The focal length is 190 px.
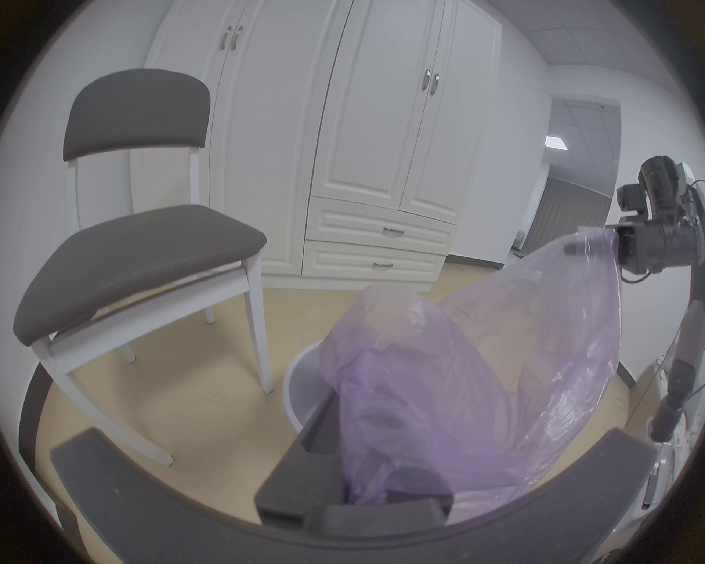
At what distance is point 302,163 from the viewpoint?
626 mm

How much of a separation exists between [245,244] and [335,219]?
0.58m

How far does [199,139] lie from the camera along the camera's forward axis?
33.0cm

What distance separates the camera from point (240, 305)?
73.5 centimetres

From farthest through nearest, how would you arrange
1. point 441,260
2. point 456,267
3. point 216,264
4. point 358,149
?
point 456,267, point 441,260, point 358,149, point 216,264

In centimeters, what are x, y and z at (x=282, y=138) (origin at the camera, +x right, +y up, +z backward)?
(-24.9, 51.8, -55.9)

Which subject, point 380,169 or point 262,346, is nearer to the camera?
point 262,346

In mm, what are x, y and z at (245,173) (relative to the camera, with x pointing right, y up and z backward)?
(-395, 405, -588)

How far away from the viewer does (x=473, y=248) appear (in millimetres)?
1801

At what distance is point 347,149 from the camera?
0.64 m

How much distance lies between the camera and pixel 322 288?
3.144 ft

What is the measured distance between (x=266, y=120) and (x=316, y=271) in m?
0.66

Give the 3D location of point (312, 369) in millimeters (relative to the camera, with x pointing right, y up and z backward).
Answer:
(-82, -180, -370)

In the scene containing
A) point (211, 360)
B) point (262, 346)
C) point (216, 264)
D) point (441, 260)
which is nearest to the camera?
point (216, 264)

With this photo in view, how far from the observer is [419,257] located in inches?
38.96

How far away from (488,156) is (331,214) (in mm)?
1642

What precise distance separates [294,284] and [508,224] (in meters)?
2.33

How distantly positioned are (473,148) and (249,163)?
39.88 inches

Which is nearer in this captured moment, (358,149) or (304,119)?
(304,119)

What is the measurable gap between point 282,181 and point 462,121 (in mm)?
858

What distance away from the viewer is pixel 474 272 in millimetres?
1749

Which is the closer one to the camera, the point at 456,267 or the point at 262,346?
the point at 262,346

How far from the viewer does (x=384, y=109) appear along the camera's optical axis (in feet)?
1.88
